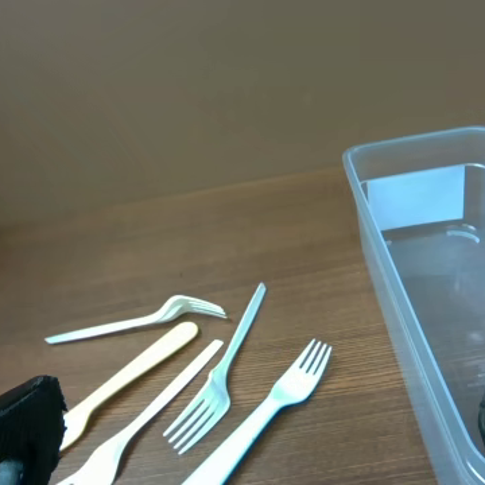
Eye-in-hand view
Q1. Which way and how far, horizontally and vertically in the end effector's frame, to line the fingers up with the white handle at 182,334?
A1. Left by 77 mm, then down by 157 mm.

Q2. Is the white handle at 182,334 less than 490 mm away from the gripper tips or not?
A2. Yes.

